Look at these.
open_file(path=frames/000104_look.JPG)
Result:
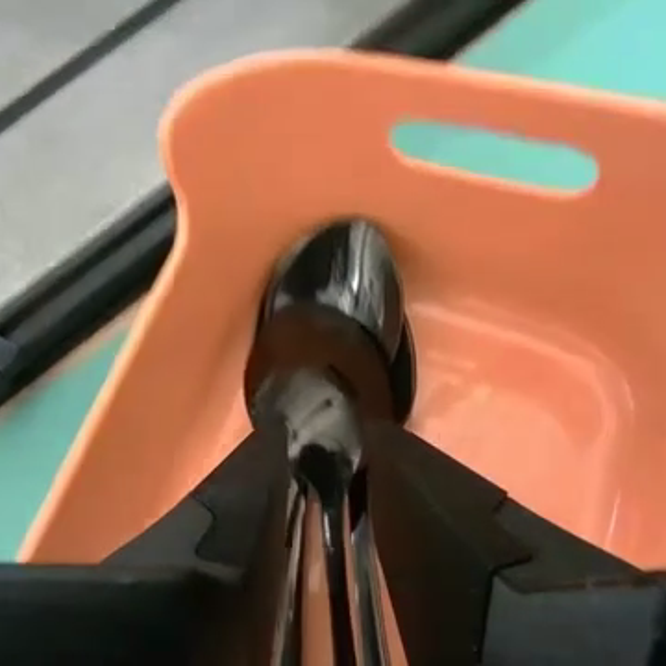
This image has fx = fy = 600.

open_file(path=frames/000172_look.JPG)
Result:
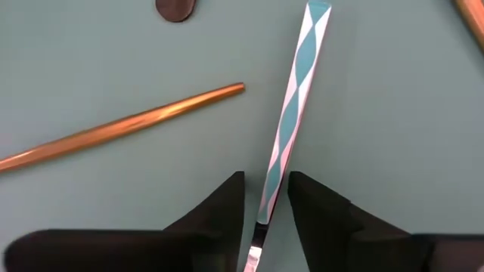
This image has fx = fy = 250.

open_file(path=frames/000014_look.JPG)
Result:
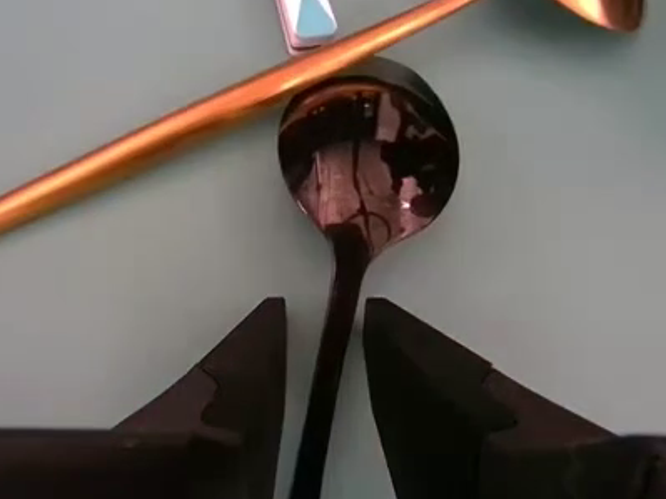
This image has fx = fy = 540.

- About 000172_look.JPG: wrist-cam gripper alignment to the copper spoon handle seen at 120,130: Left: 6.5 cm; up: 2.2 cm.
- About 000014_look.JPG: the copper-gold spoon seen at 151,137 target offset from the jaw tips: Left: 3.5 cm; up: 3.4 cm; forward: 1.3 cm.
